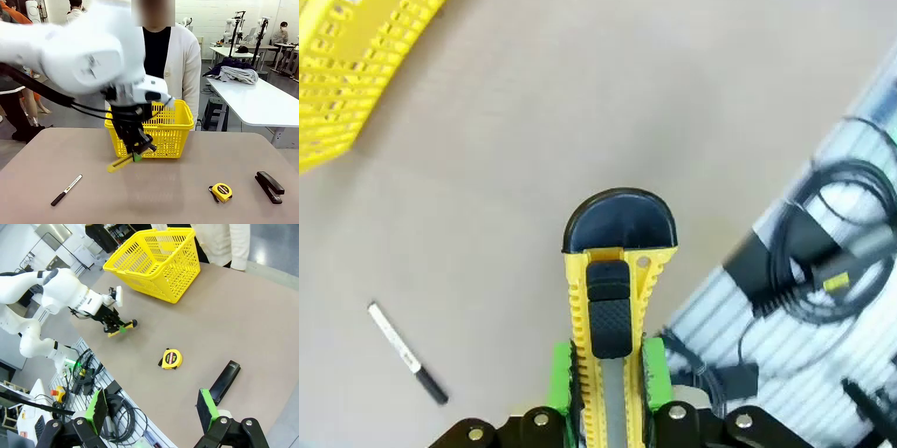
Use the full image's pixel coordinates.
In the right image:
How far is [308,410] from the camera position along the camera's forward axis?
17.47 inches

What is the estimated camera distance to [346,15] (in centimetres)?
20.2

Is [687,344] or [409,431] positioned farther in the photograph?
[687,344]

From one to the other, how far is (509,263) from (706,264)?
0.185 m

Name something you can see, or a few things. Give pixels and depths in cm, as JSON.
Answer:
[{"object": "knife", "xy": [613, 329], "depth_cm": 12.9}]

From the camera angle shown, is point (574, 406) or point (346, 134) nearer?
point (574, 406)

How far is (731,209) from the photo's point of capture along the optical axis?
0.372 metres

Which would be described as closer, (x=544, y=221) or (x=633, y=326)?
(x=633, y=326)

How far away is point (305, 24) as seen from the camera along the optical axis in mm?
166

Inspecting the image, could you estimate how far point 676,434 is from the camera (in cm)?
9.4

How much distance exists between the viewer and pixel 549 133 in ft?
1.187

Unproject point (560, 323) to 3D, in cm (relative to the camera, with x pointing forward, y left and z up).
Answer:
(40.1, 3.6, -9.6)

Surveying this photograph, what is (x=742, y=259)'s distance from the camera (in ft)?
1.700

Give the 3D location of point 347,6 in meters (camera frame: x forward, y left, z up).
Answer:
(0.194, 0.146, 0.129)

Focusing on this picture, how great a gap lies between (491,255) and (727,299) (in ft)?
1.062

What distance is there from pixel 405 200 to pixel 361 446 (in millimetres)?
354

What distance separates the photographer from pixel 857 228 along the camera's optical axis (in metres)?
0.518

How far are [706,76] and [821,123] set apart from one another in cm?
11.9
